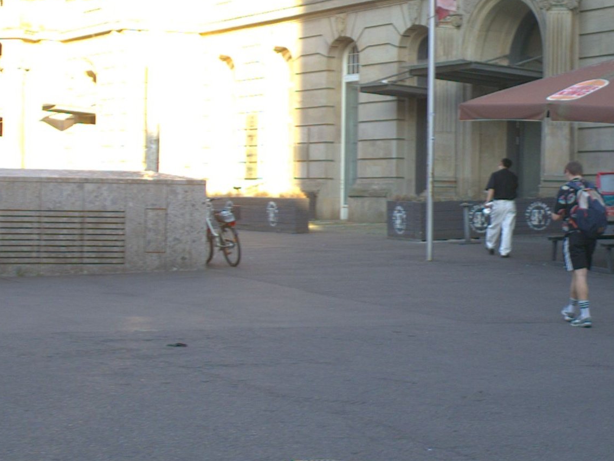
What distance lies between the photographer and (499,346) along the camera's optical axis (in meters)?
17.1

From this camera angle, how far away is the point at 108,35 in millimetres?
56782

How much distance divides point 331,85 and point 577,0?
13232 millimetres

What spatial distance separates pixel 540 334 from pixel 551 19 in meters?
22.1

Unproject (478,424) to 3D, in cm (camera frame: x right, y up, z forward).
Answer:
(111, -125, 1199)

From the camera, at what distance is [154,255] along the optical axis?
86.6 feet

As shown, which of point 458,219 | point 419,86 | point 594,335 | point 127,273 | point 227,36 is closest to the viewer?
point 594,335

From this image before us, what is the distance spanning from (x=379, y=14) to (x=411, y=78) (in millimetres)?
4129

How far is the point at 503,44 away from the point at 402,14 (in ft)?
18.6

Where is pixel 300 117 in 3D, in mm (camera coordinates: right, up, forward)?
(-188, 3111, 51495)

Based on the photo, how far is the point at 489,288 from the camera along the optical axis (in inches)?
937

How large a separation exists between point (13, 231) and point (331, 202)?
22.9m

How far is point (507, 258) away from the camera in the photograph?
2863 cm

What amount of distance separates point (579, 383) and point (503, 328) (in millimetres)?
4500

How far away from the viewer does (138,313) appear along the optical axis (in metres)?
19.4

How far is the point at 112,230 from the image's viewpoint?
85.8 feet

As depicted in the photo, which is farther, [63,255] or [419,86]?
[419,86]

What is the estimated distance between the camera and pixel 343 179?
1893 inches

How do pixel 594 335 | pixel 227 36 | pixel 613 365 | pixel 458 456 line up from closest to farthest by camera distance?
1. pixel 458 456
2. pixel 613 365
3. pixel 594 335
4. pixel 227 36

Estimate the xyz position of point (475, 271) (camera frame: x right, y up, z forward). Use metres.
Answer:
(2.39, -0.57, 26.30)

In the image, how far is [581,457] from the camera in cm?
1079

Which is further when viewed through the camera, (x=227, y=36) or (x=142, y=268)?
(x=227, y=36)

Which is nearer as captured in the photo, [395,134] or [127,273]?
[127,273]
